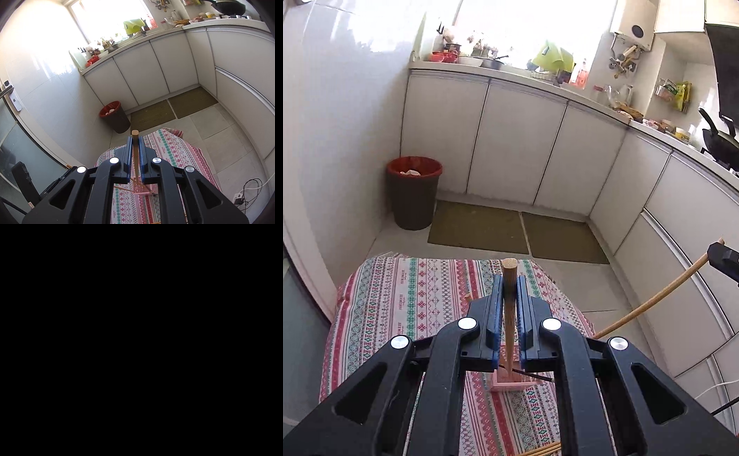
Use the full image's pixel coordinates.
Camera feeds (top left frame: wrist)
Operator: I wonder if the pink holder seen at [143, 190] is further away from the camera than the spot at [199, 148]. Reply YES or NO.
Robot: NO
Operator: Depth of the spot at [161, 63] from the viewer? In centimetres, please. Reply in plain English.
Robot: The camera's distance to the spot at [161, 63] comes out to 98.4 cm.
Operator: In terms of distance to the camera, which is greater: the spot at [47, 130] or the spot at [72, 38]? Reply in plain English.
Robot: Of the spot at [47, 130] and the spot at [72, 38], the camera is farther from the spot at [72, 38].
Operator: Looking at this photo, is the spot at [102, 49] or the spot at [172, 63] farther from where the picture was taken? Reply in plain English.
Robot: Out of the spot at [102, 49] and the spot at [172, 63], the one further from the camera is the spot at [102, 49].
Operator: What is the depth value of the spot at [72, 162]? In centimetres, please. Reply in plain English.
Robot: From the viewpoint of this photo, the spot at [72, 162] is 47.4 cm away.
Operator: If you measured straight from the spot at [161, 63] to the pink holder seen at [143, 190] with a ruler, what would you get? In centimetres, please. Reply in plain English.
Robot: Between the spot at [161, 63] and the pink holder seen at [143, 190], the distance is 106.9 cm.
